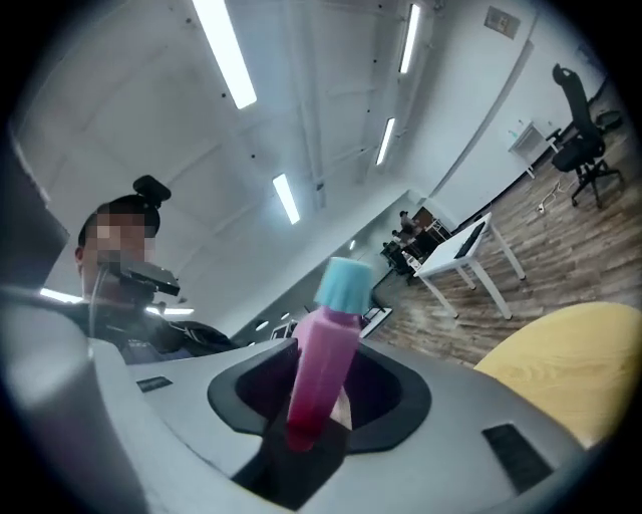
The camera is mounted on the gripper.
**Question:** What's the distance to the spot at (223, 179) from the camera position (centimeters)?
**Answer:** 228.1 centimeters.

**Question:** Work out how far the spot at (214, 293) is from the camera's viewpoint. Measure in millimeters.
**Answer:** 3820 millimeters.

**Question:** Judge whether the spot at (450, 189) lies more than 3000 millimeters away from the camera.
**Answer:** Yes.

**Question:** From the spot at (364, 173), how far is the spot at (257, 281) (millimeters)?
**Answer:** 4610 millimeters.

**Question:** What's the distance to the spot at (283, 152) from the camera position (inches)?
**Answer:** 102.7 inches.

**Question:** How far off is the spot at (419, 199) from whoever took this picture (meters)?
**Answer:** 4.833 meters.

